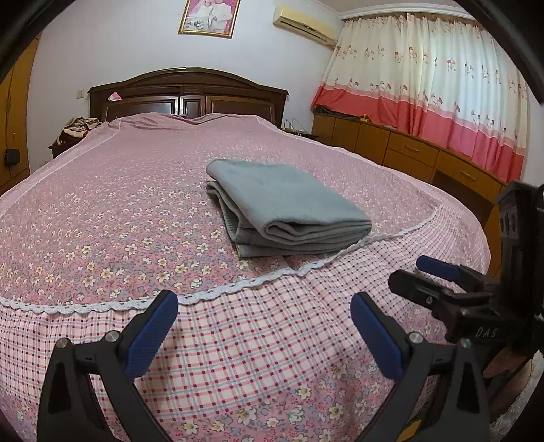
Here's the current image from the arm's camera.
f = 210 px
Of pixel (416, 120) and pixel (344, 140), the one in front from the camera's view is pixel (416, 120).
Pixel (248, 88) appears at a camera distance of 7 feet.
Checking pixel (349, 131) against pixel (221, 241), the farther from the camera turns out to be pixel (349, 131).
Depth-wise, pixel (214, 83) exceeds pixel (288, 214) by 6 feet.
Between pixel (288, 214) and pixel (248, 88), the distance is 9 feet.
The distance separating pixel (416, 120) and pixel (344, 140) is roughly 3 feet.
A straight line from pixel (221, 241) to pixel (349, 131) would be 9 feet long.
